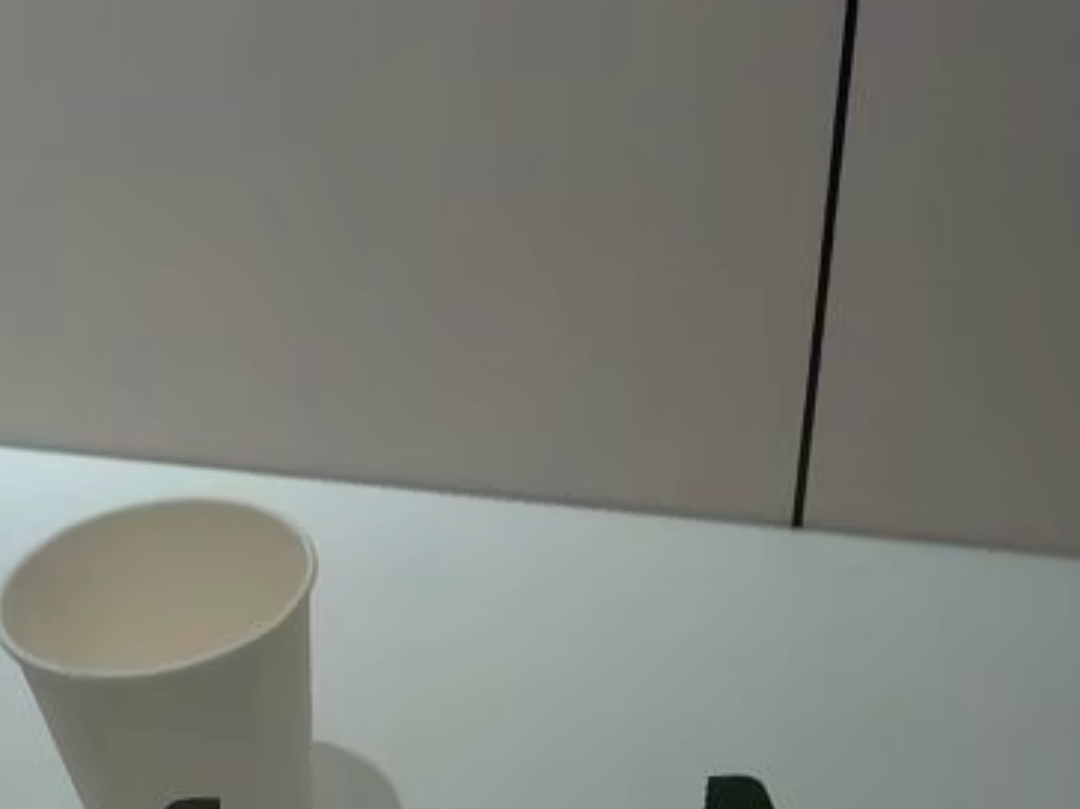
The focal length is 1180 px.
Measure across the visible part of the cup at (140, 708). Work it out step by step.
Actual span ~ 7.5 cm
Edge pixels: (40, 706), (311, 712)
Span in the image = sqrt((311 - 40)**2 + (712 - 706)**2) = 271 px
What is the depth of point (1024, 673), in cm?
43.6
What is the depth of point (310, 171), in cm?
51.1
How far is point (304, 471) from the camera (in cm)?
59.2
